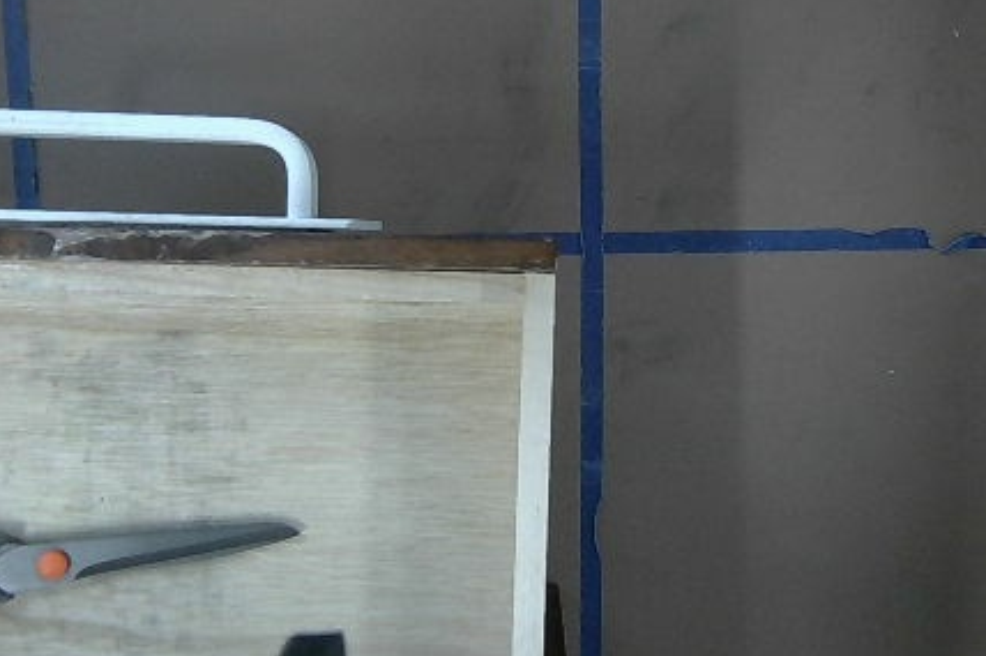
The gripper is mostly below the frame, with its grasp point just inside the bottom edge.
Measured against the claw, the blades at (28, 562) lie left.
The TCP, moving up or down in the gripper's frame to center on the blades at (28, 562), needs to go 6 cm down.
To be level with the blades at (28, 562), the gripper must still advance 19 cm.
